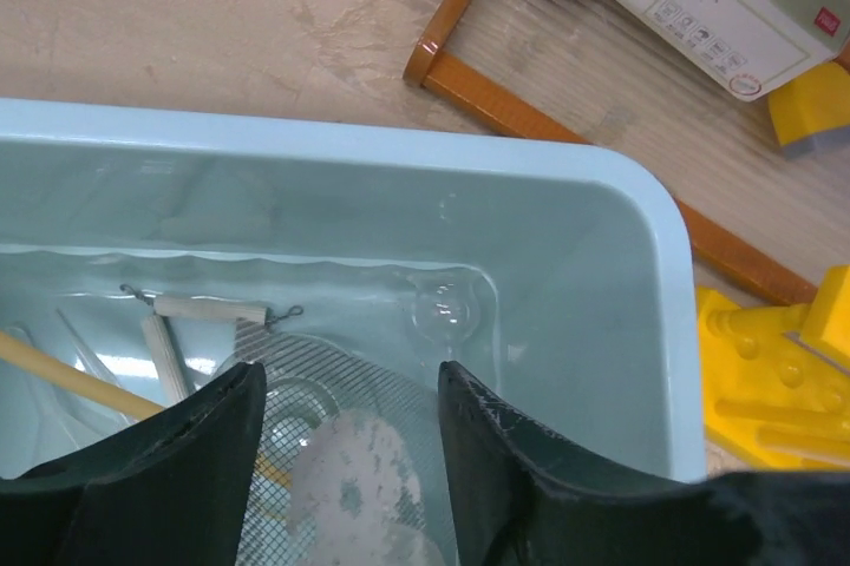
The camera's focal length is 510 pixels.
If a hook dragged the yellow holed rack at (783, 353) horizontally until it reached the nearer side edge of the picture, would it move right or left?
right
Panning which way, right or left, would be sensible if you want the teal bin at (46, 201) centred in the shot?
left
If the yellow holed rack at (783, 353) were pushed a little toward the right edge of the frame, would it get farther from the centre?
yes
